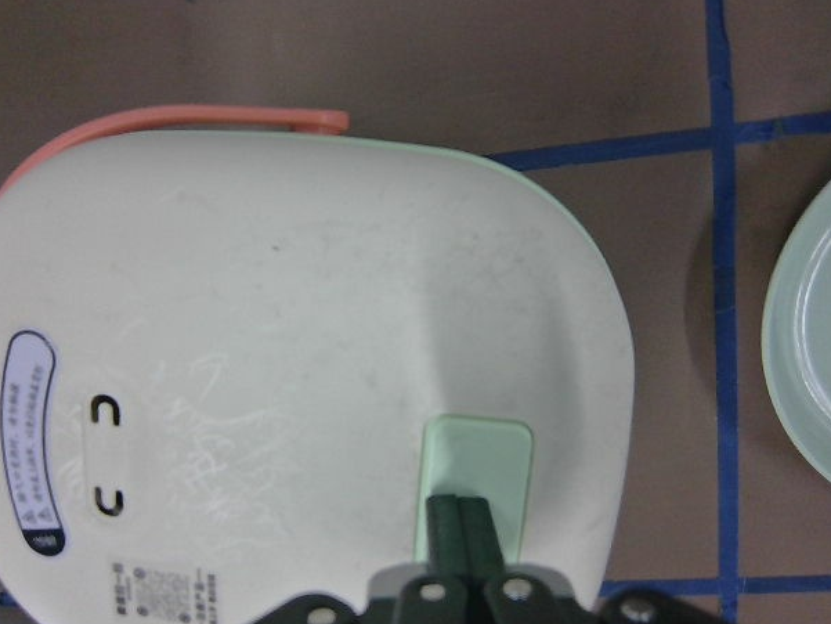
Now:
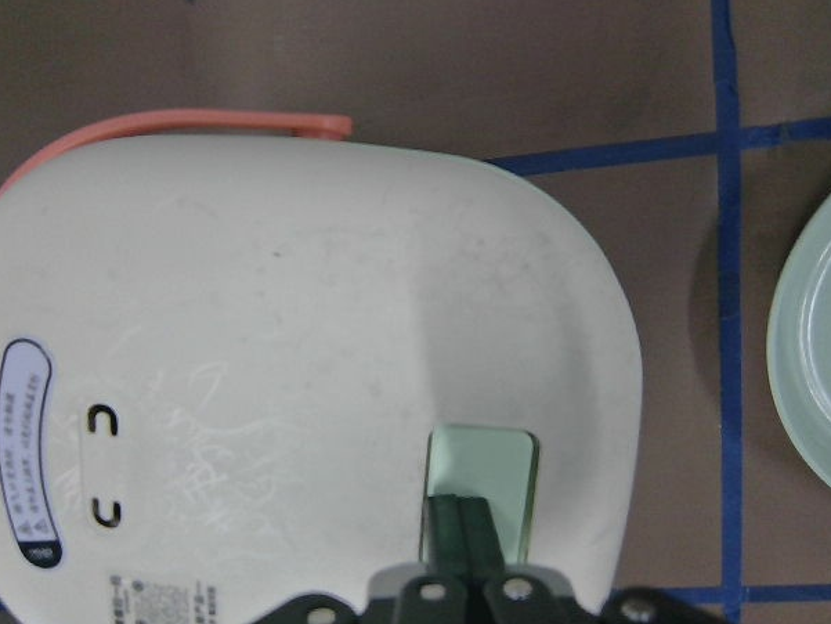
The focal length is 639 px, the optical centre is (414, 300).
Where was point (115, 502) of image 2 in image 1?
[117, 491]
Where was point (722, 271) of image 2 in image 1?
[717, 265]
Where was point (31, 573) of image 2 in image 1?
[34, 561]
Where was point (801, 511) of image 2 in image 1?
[796, 502]
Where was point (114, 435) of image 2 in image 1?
[116, 425]
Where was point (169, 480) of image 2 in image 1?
[170, 469]
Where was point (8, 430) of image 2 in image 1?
[13, 420]
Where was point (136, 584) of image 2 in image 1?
[137, 572]
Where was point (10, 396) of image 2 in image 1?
[15, 387]
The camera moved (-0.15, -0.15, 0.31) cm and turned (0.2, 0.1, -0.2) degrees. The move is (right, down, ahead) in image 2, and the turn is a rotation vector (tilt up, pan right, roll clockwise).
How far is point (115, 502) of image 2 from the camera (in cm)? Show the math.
Match in image 1: (117, 491)
Lens distortion: small
Without the rotation = (117, 491) rotated by (-0.2, -0.1, 0.2) degrees = (115, 493)
Parallax in y = 493 - 502 = -9 px, too small to triangulate
Estimated depth ≈ 16.4 cm
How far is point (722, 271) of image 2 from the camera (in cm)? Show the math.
Match in image 1: (717, 265)
Lens distortion: small
Without the rotation = (717, 265) rotated by (-0.2, -0.1, 0.2) degrees = (716, 268)
Parallax in x = 716 - 722 = -6 px, too small to triangulate
Estimated depth ≈ 31.0 cm
